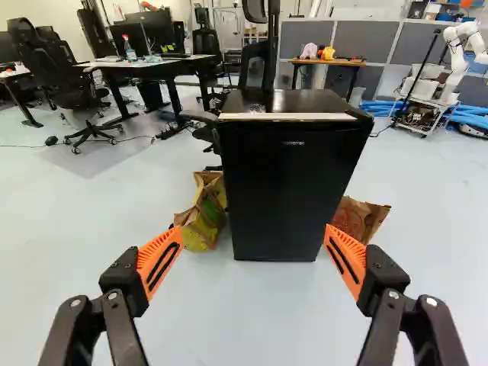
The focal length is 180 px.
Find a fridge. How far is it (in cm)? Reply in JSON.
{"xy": [293, 191], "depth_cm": 68.4}
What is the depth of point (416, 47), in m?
2.318
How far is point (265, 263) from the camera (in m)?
1.016
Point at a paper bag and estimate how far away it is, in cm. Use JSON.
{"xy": [203, 220], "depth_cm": 104.2}
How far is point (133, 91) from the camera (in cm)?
408.4
